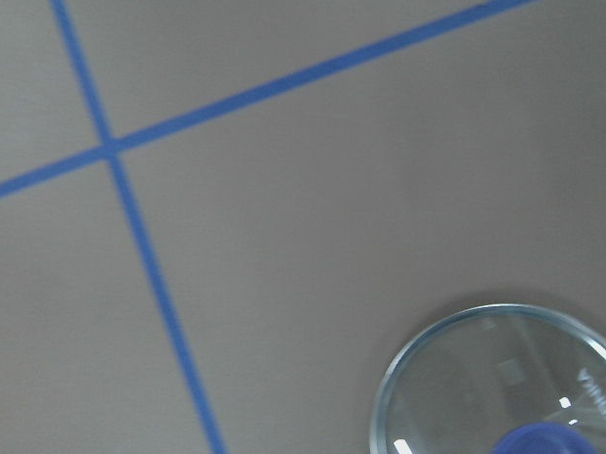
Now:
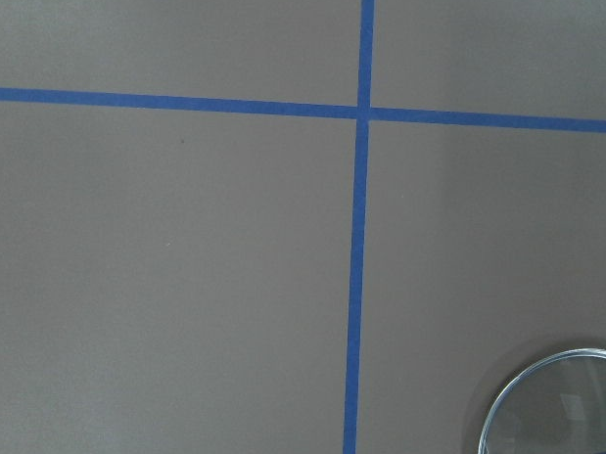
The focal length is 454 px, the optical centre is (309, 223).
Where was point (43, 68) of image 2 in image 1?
out of view
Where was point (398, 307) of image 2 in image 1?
[310, 327]
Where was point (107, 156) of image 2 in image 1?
out of view
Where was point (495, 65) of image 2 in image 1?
[307, 42]
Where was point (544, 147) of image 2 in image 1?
[394, 102]
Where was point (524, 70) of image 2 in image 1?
[339, 34]
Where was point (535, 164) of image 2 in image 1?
[391, 125]
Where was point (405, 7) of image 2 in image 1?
[195, 28]
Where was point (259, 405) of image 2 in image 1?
out of view
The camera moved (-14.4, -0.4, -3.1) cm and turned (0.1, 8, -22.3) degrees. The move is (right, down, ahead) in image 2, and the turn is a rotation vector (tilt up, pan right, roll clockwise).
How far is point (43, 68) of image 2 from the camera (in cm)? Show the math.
In image 1: out of view, so can't triangulate
Depth by eye ≈ 34.7 cm
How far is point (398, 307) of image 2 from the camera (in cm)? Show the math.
In image 1: (310, 327)
Lens distortion: small
With the camera's turn undone = (310, 327) rotated by (-0.1, -8, 22.3) degrees = (207, 310)
Parallax in x = 207 - 398 = -191 px
Pixels from centre = 207 - 309 = -102 px
Depth = (focal length · move right - pixels from centre · move ahead) / parallax = (454 · (-14.4) - (-102) · (-3.1)) / (-191) = (-6537.6 - 316.2) / (-191) = -6853.8 / (-191) = 35.9 cm
